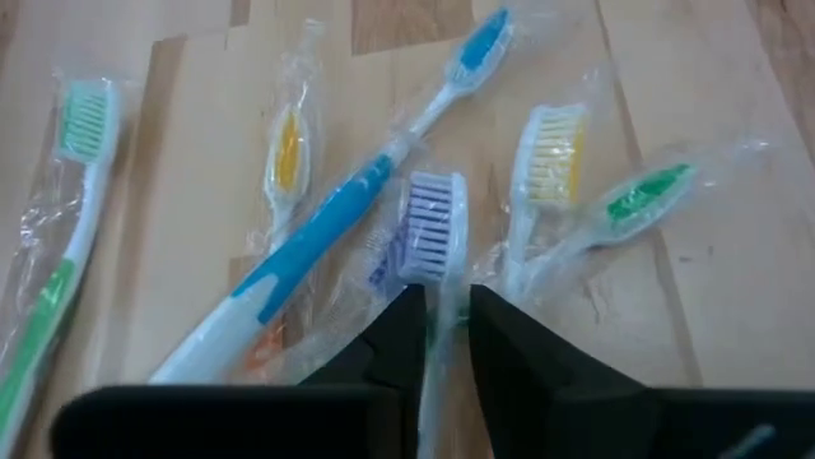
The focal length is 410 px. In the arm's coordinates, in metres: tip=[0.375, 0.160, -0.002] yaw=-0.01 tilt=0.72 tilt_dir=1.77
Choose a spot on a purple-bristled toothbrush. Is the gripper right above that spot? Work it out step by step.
Purple-bristled toothbrush: pixel (433, 230)
Spot straight below the gripper: (449, 303)
Gap right in the picture ≈ -0.004 m
Gap up in the picture ≈ 0.020 m
Picture right, in the arm's axes = (cos(yaw), sin(yaw)) = (cos(-0.01), sin(-0.01)) = (1.000, -0.010)
Picture up, in the arm's axes = (-sin(yaw), cos(yaw)) = (0.010, 1.000)
Move = gap right × picture right + gap up × picture up = -0.004 × (1.000, -0.010) + 0.020 × (0.010, 1.000) = (-0.004, 0.020) m
New position = tip + move = (0.375, 0.160) + (-0.004, 0.020) = (0.371, 0.180) m
Length of the move = √((-0.004)² + 0.020²) = 0.02040 m
Lined up (within 0.02 m)? 0.02040 ≥ 0.02, so no
